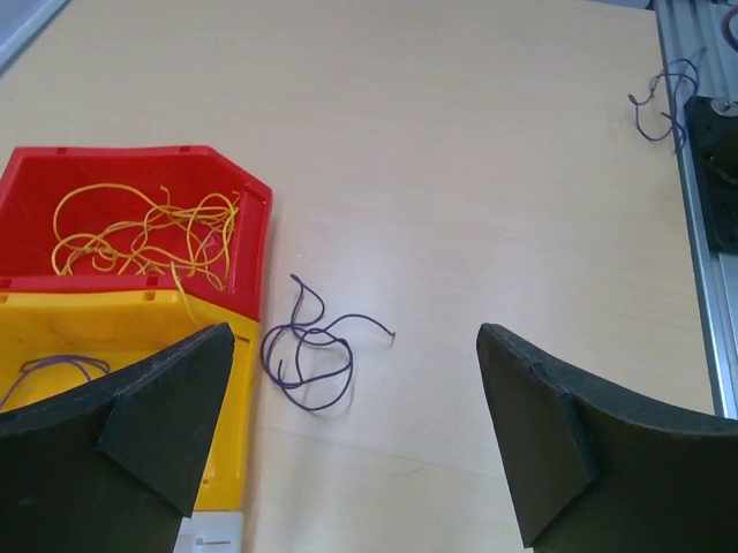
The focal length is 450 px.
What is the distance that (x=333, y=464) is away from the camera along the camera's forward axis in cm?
30.3

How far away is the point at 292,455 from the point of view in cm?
30.5

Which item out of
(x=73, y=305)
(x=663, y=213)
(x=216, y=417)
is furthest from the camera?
(x=663, y=213)

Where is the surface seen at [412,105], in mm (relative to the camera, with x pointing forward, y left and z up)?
(469, -41, 185)

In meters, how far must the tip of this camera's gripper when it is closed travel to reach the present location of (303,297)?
0.22

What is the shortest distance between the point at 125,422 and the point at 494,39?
22.59 inches

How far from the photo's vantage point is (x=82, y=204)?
349 mm

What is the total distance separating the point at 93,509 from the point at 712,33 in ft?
2.44

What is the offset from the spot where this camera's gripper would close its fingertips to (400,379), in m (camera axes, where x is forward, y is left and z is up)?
(0.183, -0.027, -0.055)

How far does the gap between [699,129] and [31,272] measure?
1.997ft

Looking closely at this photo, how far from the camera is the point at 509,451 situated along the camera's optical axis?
123 millimetres

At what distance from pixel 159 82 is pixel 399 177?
0.917ft

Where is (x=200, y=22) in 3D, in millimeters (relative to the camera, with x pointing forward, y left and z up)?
(525, 202, 306)

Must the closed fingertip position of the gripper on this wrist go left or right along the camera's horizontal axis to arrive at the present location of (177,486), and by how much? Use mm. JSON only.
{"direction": "left", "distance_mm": 42}

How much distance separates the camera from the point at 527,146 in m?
0.45

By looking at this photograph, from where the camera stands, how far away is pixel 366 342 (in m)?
0.34

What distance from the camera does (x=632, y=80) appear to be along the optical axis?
0.50m

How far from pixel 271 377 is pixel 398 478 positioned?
0.11 meters

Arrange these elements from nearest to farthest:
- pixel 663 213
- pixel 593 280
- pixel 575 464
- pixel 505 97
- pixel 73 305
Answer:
pixel 575 464 < pixel 73 305 < pixel 593 280 < pixel 663 213 < pixel 505 97

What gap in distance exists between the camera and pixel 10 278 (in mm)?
269

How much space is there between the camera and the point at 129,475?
3.52 inches

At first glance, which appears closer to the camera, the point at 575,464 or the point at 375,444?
the point at 575,464

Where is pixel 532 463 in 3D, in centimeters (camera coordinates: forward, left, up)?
(10.6, -3.8, -4.3)

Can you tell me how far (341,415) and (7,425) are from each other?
26.2 centimetres

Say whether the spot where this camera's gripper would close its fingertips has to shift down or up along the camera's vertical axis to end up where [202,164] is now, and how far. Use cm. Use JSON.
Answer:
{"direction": "up", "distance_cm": 10.4}

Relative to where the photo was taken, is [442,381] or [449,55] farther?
[449,55]

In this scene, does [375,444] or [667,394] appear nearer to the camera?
[375,444]
